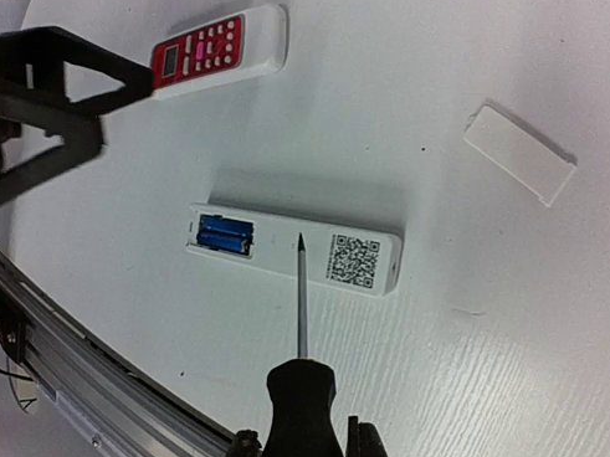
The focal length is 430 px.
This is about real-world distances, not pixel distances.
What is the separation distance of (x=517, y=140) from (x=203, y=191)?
0.220 m

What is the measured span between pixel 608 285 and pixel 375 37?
20.1 cm

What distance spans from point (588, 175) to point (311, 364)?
182 mm

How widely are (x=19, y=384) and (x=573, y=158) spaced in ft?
2.098

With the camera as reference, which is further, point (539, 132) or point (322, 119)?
point (322, 119)

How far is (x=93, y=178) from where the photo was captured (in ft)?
1.281

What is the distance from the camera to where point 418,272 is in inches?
9.29

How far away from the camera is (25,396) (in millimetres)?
452

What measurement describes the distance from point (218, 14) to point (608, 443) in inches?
16.08

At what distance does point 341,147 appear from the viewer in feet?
0.860

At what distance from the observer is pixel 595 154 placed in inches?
7.42

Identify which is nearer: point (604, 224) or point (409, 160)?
point (604, 224)

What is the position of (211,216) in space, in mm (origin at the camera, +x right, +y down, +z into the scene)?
(-63, -8, 286)

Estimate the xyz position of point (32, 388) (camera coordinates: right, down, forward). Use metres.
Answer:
(-0.344, 0.202, 0.439)

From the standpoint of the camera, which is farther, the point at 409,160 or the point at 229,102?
the point at 229,102

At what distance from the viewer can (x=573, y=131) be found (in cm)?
19.5

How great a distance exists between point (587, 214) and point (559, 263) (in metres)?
0.030

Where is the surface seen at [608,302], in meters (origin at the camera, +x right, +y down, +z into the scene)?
(0.159, 0.038, 0.183)

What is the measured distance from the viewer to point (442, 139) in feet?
0.759

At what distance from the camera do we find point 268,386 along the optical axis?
10.2cm

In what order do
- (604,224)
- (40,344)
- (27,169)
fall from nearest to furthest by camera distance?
(27,169) < (604,224) < (40,344)

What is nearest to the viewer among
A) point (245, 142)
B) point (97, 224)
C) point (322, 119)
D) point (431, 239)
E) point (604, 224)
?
point (604, 224)

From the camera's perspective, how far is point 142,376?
0.347m
